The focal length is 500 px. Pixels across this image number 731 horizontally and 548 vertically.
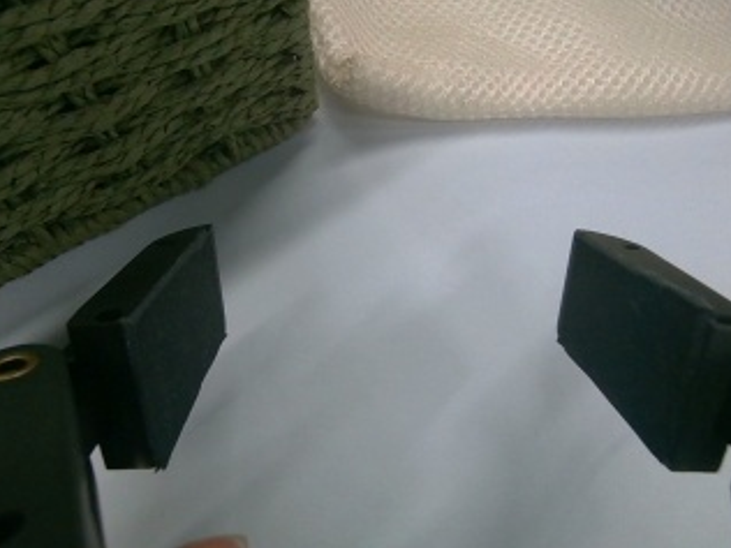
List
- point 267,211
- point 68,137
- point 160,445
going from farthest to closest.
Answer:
point 267,211 > point 68,137 > point 160,445

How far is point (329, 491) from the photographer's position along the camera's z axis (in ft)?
0.36

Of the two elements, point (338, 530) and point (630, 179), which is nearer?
point (338, 530)

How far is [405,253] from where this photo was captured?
13.8cm

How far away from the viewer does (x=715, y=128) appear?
166 mm

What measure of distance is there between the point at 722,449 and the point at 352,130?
0.12m

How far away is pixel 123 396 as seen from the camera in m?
0.07

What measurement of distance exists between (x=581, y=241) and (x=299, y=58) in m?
0.08

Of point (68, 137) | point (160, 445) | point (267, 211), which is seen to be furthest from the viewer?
point (267, 211)

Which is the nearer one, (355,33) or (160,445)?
(160,445)

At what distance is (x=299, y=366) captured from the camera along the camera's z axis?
12.2cm

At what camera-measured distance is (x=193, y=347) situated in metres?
0.09

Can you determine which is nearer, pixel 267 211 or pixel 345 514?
pixel 345 514

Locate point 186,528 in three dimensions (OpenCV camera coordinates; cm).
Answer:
(-3.8, 5.4, 10.5)

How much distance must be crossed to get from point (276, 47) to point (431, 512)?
4.51 inches

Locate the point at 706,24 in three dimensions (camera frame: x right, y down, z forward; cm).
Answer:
(12.2, -9.0, 18.0)

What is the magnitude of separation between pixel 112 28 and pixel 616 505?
0.15 metres

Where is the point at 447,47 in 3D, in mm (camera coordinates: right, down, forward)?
(26, -73, 162)

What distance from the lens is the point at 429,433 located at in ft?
0.39

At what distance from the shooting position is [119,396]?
7.2 centimetres

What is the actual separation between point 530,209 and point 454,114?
0.04m

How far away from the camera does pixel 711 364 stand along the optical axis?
0.236 ft

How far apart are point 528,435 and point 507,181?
0.07 meters
